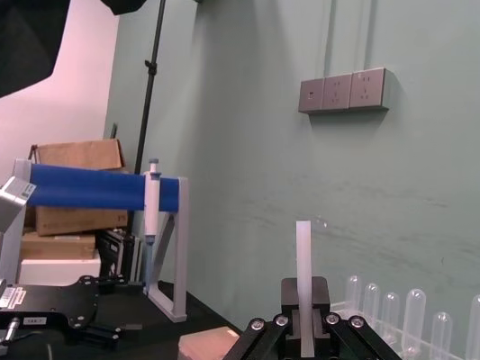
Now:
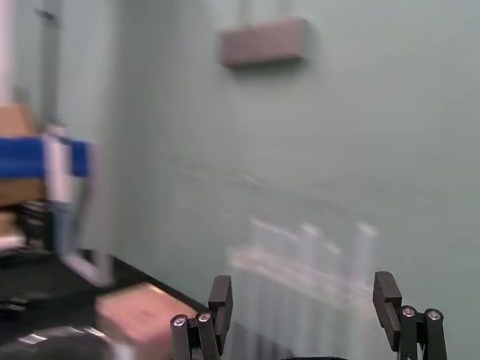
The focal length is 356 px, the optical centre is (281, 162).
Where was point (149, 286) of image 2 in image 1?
[227, 330]
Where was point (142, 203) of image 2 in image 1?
[214, 240]
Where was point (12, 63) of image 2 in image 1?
[111, 104]
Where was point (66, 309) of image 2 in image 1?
[147, 341]
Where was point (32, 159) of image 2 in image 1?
[132, 195]
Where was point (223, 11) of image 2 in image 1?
[305, 62]
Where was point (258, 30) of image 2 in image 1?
[341, 80]
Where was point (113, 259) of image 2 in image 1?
[188, 295]
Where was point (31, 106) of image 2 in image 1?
[122, 142]
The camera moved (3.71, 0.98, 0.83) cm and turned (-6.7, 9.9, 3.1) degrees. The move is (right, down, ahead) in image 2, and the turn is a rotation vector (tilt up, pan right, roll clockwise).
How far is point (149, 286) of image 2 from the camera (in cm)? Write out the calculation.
Match in image 1: (227, 330)
Lens distortion: small
Corrected for the turn = (227, 330) rotated by (6.7, -9.9, -3.1) degrees = (174, 291)
Shift in x = 174 - 149 = 25 px
Pixels from centre = 174 - 281 = -107 px
Depth = (focal length · move right - pixels from centre · move ahead) / shift = (356 · 3.71 - (-107) · 0.83) / 25 = (1320.76 - (-88.81)) / 25 = 1409.57 / 25 = 56.4 cm
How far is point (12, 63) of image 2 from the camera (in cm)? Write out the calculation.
Match in image 1: (111, 104)
Lens distortion: small
Corrected for the turn = (111, 104) rotated by (6.7, -9.9, -3.1) degrees = (17, 64)
Shift in x = 17 - 12 = 5 px, too small to triangulate
Estimated depth ≈ 221.6 cm
